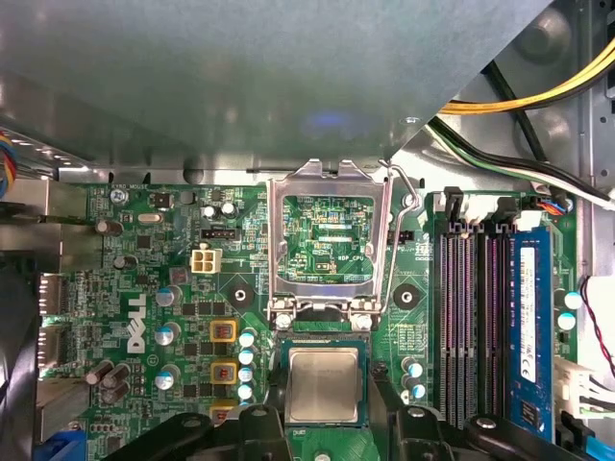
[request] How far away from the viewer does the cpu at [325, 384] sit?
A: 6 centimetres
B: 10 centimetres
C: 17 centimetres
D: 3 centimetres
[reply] C
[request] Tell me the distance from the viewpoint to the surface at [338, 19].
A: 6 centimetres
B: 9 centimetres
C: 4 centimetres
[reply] A
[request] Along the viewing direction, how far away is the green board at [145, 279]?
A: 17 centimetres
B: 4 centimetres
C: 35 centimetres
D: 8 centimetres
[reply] A
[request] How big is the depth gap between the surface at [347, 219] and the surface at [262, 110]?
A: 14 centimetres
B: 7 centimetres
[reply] B
